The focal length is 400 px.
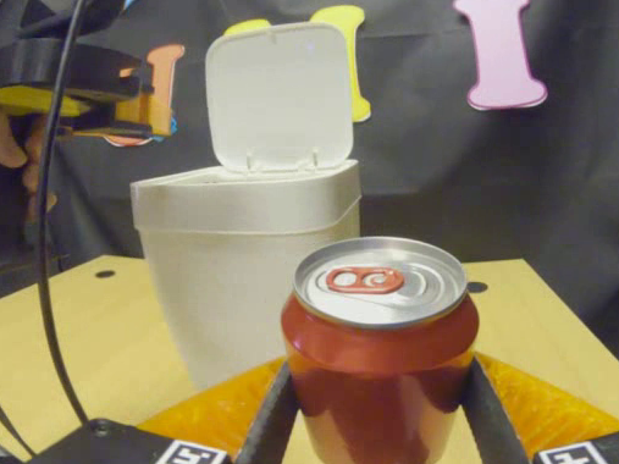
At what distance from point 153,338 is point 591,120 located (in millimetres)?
944

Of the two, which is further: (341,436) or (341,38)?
(341,38)

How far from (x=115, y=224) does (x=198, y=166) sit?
368 mm

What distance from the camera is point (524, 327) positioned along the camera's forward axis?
1.672 feet

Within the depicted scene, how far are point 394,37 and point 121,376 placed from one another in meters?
0.87

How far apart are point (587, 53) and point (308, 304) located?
839mm

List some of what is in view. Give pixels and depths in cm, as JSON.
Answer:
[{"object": "pop can", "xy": [380, 359], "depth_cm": 9.8}]

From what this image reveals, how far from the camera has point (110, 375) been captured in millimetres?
481

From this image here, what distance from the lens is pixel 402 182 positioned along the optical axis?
0.79 metres

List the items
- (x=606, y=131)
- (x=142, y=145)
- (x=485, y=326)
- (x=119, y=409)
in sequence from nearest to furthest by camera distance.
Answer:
(x=119, y=409) < (x=485, y=326) < (x=606, y=131) < (x=142, y=145)

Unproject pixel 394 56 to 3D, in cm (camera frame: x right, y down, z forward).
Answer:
(16.9, -42.0, 73.8)

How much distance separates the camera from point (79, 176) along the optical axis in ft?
3.48

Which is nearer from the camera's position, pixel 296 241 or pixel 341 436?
pixel 341 436

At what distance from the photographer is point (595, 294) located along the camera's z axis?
687 millimetres

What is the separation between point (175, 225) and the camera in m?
0.33

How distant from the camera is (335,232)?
0.33m

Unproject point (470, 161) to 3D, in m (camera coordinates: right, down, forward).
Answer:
(0.323, -0.159, 0.731)

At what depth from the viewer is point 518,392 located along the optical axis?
0.10 meters
